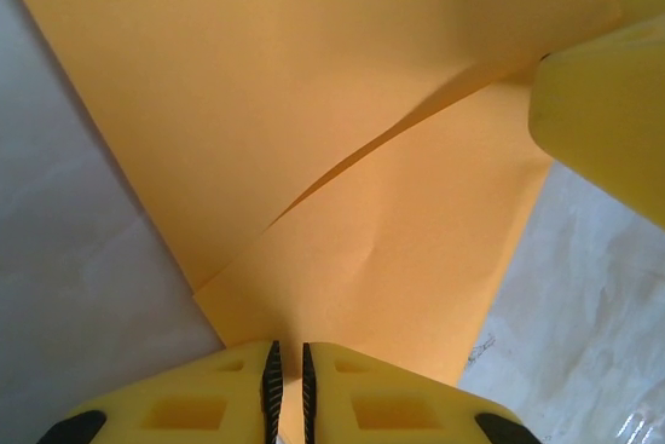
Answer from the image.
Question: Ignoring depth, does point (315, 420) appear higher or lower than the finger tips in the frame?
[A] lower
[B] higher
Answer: [A] lower

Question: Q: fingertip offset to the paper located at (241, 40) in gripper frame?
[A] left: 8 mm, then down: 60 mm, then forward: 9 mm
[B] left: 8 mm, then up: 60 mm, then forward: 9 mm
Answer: [B] left: 8 mm, then up: 60 mm, then forward: 9 mm

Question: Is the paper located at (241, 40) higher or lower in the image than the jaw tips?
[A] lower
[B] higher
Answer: [B] higher

